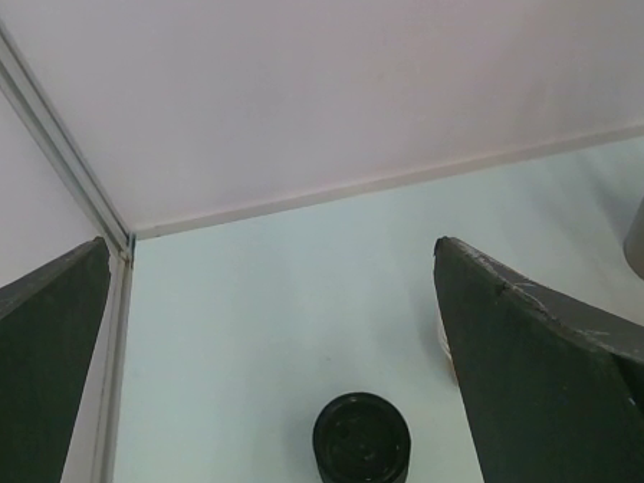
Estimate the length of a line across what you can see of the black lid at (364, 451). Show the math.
Actual size ~ 8.5 cm
Edge pixels: (315, 451), (408, 451)
Size in pixels = 408 - 315 = 93 px
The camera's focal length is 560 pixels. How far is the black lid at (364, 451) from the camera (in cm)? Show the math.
Distance from the camera = focal length * actual size / size in pixels = 560 * 8.5 / 93 = 51.2 cm
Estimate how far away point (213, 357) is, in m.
0.689
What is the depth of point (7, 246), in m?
0.582
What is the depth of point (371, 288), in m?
0.713
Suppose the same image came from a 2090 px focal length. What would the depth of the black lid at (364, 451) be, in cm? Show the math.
Distance from the camera = focal length * actual size / size in pixels = 2090 * 8.5 / 93 = 191.0 cm
